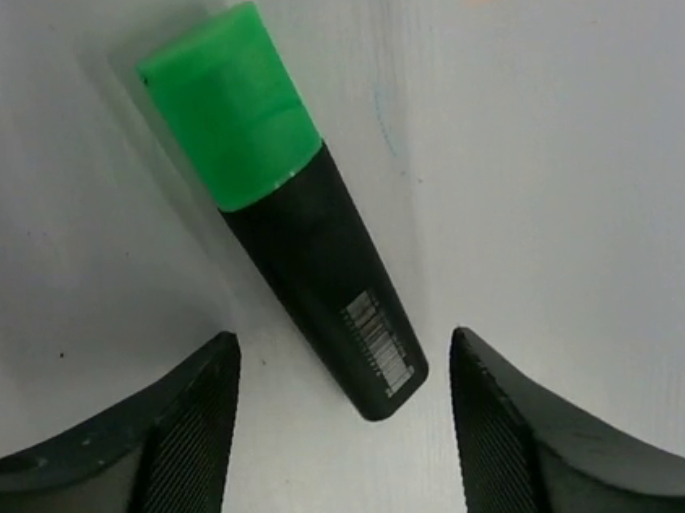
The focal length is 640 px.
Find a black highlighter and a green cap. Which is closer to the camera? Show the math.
Black highlighter: pixel (335, 297), depth ≈ 14.7 cm
Green cap: pixel (232, 99), depth ≈ 12.1 cm
Compare the depths: 12.1 < 14.7
Closer: green cap
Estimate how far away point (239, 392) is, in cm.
15.7
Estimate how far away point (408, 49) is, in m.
0.15
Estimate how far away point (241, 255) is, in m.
0.15
